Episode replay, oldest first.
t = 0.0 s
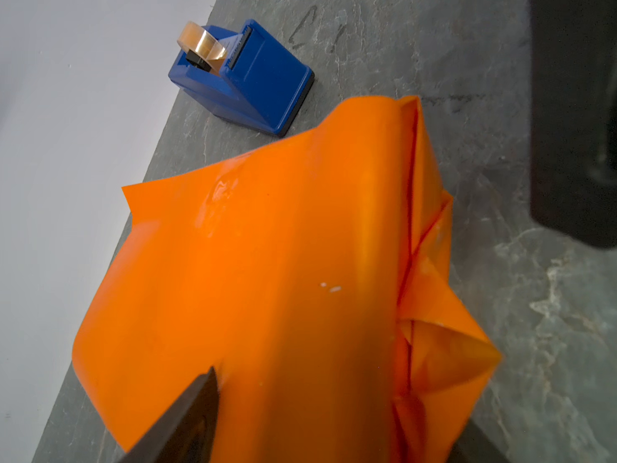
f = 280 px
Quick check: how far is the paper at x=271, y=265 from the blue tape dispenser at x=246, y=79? 16.7 centimeters
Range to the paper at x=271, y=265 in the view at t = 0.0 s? 10.3 centimeters
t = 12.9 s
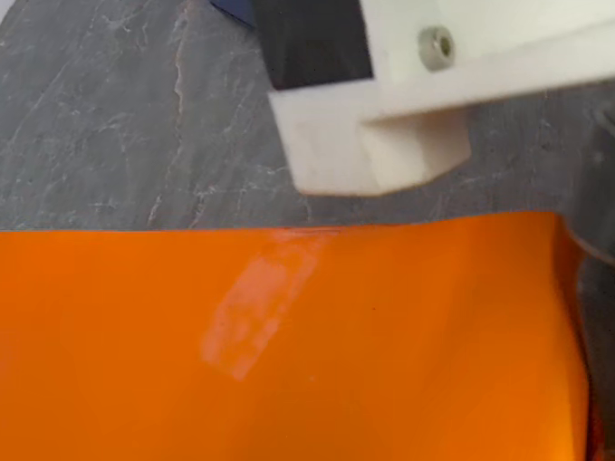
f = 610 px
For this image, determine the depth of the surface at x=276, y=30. 12.7 centimeters
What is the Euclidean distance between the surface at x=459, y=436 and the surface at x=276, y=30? 8.1 centimeters
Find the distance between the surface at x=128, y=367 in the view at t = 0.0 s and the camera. 14.3 centimeters
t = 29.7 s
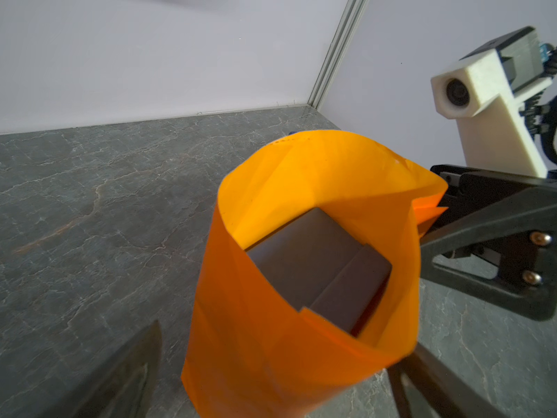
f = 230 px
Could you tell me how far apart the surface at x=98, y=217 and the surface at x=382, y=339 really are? 31.8 centimeters
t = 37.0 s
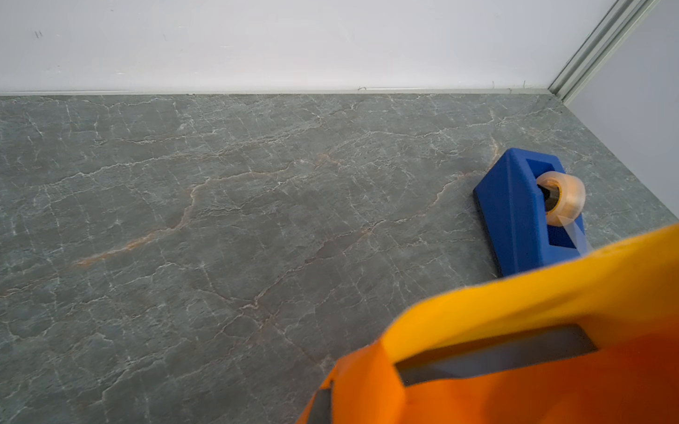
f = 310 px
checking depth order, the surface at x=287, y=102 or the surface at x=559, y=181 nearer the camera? the surface at x=559, y=181
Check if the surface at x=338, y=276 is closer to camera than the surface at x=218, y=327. no
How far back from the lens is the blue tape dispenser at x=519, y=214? 30.3 centimeters
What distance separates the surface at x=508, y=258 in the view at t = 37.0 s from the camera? 30.7 centimeters
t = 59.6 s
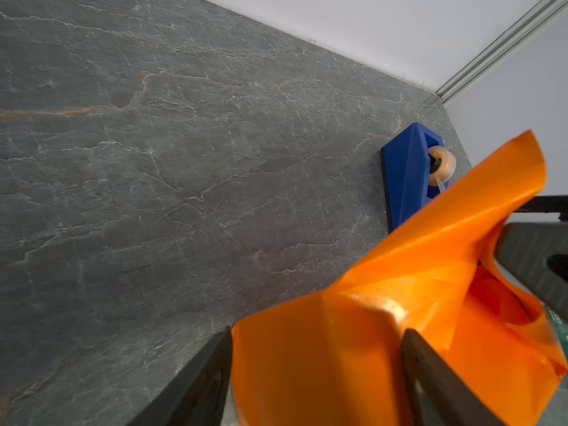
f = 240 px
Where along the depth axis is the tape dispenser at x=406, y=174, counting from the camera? 29.9 centimeters
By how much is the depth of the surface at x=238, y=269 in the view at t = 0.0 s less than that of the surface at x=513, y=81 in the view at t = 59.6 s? 35.7 centimeters
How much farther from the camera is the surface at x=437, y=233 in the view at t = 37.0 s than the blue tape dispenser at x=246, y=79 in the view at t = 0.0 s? 11.6 centimeters
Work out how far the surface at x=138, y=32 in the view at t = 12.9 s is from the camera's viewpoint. 40.4 centimeters
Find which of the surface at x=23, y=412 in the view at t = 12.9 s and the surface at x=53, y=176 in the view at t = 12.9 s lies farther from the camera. the surface at x=53, y=176 in the view at t = 12.9 s
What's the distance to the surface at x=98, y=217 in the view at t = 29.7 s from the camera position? 27.4 centimeters
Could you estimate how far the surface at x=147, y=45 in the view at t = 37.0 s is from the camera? 34.1 centimeters
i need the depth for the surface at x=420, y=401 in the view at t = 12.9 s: 12.7 centimeters
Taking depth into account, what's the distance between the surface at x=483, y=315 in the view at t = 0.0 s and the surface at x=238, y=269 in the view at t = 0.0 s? 10.7 centimeters
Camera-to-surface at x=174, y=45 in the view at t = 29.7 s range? 40.9 centimeters
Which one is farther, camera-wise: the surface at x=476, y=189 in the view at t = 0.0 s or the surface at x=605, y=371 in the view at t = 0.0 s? the surface at x=476, y=189 in the view at t = 0.0 s
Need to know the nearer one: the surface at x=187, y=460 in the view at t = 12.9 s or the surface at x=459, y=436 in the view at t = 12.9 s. the surface at x=459, y=436 in the view at t = 12.9 s
